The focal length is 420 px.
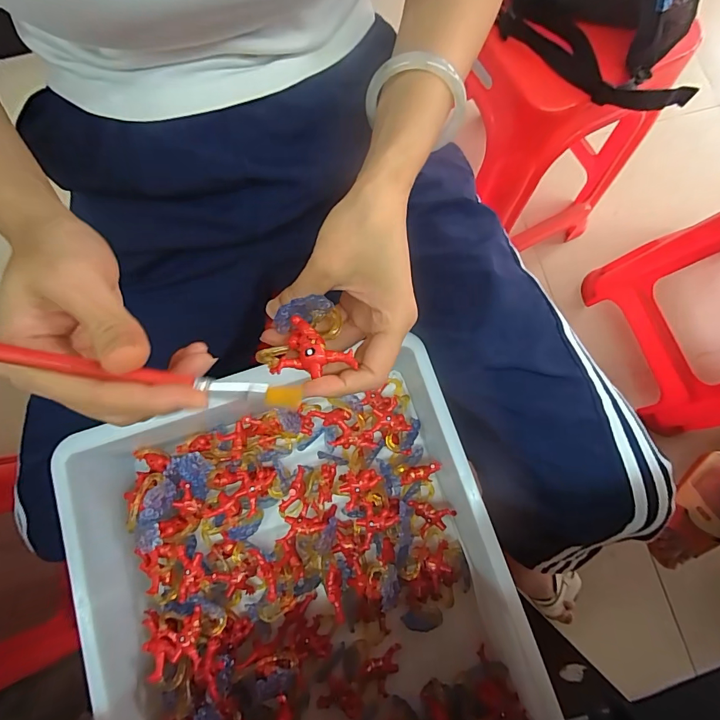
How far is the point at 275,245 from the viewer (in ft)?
1.196

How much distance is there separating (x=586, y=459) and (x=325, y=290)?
0.252 meters

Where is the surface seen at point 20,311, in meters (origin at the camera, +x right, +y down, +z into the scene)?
(-0.142, -0.020, 0.175)

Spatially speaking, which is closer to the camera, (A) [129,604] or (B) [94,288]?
(B) [94,288]

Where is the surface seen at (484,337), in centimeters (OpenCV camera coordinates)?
(10.4, -1.9, 35.2)

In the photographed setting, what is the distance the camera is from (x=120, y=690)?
0.341 m

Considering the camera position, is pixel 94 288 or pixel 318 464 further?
pixel 318 464

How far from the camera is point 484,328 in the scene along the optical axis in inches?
13.89

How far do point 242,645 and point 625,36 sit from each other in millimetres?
844

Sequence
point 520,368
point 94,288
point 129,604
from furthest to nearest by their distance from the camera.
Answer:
point 129,604
point 520,368
point 94,288

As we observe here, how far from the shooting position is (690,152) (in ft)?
3.662

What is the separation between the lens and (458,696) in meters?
0.395

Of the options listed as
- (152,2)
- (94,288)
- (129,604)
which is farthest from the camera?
(129,604)

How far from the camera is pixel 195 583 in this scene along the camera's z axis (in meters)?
0.399

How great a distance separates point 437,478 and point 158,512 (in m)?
0.280

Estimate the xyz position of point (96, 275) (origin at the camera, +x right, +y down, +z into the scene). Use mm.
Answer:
(-116, -37, 184)

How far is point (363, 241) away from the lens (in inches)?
9.23

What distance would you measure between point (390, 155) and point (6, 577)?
0.869 meters

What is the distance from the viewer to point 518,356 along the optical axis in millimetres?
343

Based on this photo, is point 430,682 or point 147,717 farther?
point 430,682

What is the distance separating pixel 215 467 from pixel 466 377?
0.255m

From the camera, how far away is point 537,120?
0.617m

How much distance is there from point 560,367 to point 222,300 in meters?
0.310
